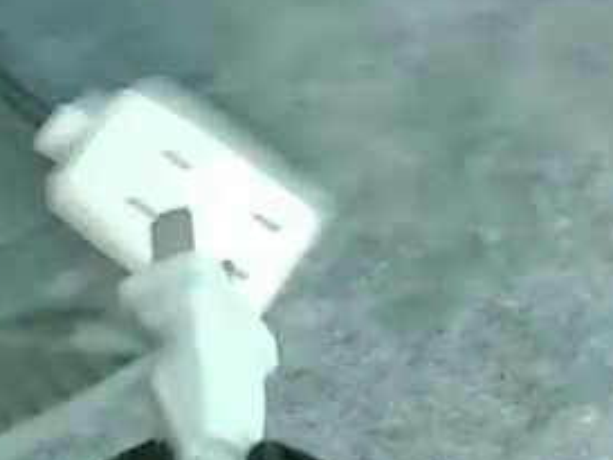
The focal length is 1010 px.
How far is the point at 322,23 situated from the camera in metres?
0.23

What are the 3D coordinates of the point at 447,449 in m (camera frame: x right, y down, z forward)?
(0.033, 0.051, 0.231)

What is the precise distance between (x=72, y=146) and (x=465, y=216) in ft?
0.29

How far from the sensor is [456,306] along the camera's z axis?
23.2 cm

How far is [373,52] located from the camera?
9.21 inches

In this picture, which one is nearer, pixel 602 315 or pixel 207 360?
pixel 207 360

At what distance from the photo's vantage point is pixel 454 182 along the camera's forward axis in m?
0.23

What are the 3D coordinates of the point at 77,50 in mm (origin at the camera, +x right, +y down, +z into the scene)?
(-51, -40, 228)

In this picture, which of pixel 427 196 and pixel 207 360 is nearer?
pixel 207 360

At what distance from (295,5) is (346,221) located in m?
0.05

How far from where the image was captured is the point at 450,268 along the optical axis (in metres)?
0.23

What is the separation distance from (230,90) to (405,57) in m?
0.04

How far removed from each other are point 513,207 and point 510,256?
0.01m

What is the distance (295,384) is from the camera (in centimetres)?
22.9

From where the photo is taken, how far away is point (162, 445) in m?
0.13

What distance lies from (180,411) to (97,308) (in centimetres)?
9.6

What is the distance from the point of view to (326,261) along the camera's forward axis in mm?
231

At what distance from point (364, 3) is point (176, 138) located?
0.203ft

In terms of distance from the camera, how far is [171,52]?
0.23m

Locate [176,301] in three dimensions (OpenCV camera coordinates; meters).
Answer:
(-0.019, 0.010, 0.147)
